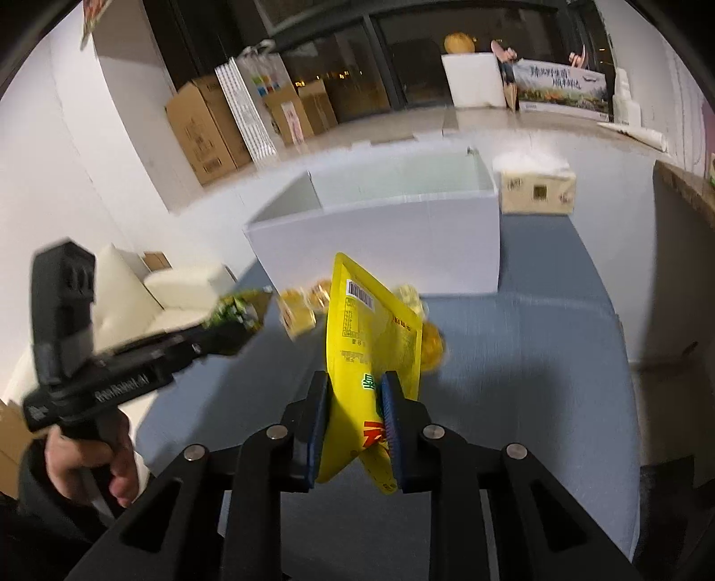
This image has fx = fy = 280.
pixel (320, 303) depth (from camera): 31.0 centimetres.
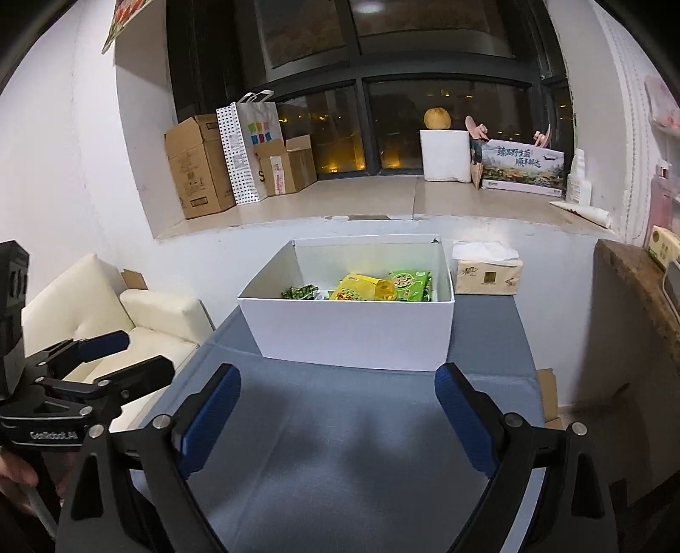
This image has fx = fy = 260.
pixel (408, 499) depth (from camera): 19.9 centimetres.
